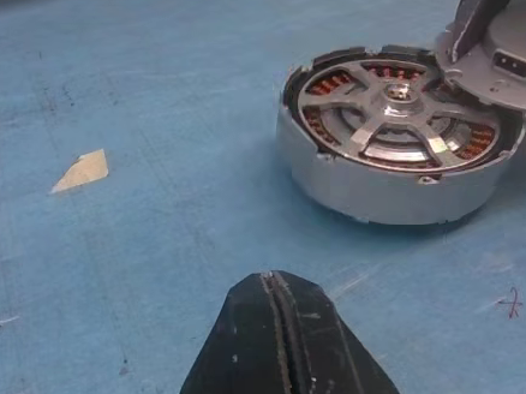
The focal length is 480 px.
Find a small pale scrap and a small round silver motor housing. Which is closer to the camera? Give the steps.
Small pale scrap: at (90, 168), depth ≈ 23.5 cm
Small round silver motor housing: at (384, 153), depth ≈ 17.4 cm
Compare the depths: 17.4 < 23.5
Closer: small round silver motor housing
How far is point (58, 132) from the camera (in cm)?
26.4
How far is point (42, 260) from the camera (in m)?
0.192
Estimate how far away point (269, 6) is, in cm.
36.0
